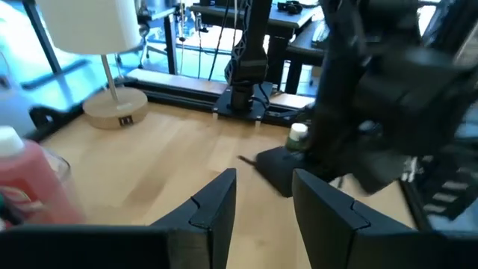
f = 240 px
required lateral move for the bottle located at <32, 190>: left
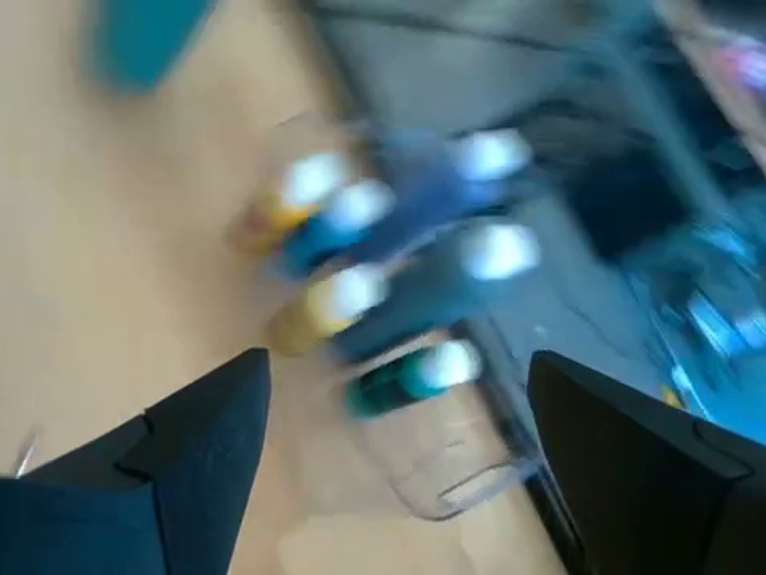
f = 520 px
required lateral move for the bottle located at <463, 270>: right
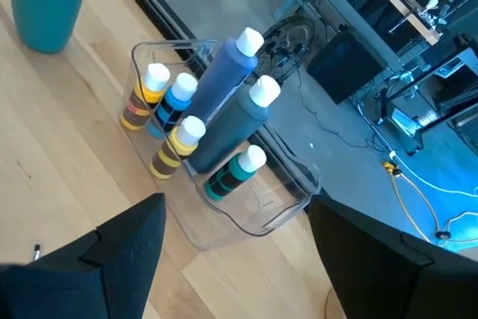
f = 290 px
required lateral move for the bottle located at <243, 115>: right
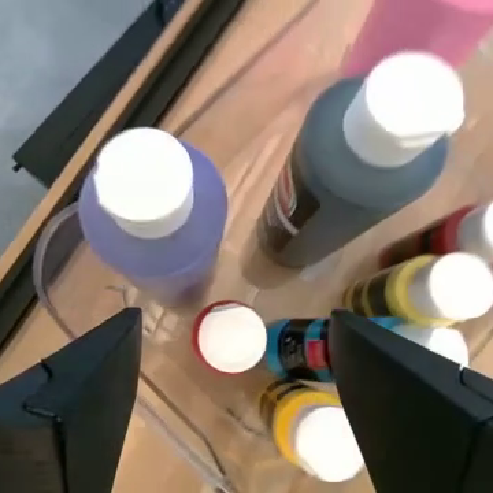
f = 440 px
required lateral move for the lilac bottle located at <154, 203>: left
